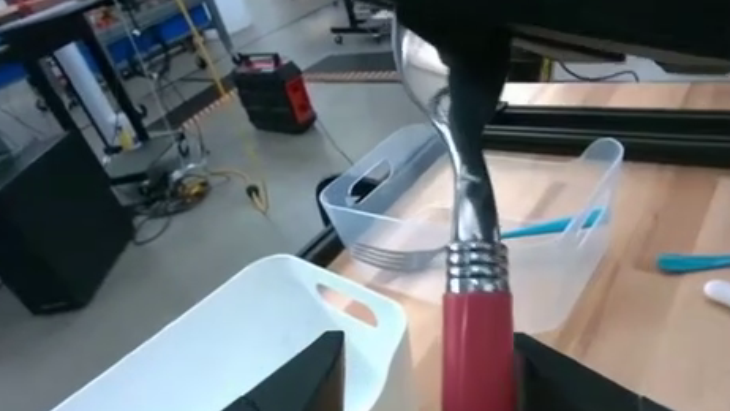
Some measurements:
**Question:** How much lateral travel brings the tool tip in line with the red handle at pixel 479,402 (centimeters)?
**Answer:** right: 0.8

